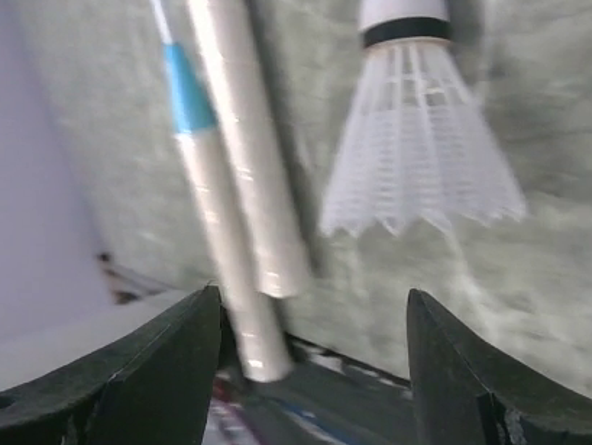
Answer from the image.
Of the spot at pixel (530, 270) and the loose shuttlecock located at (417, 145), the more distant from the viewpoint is the spot at pixel (530, 270).
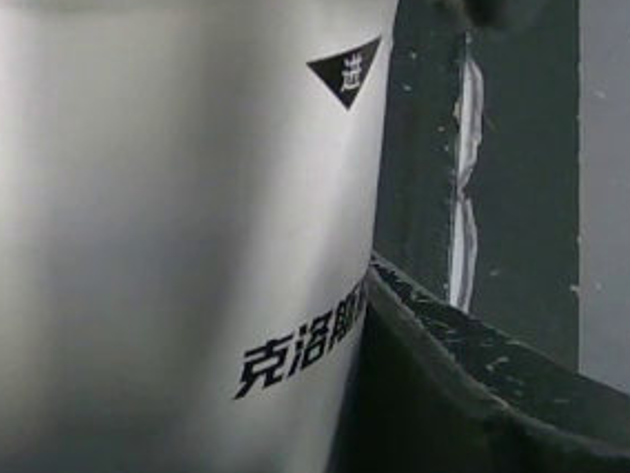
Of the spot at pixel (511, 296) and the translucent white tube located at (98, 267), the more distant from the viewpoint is the spot at pixel (511, 296).
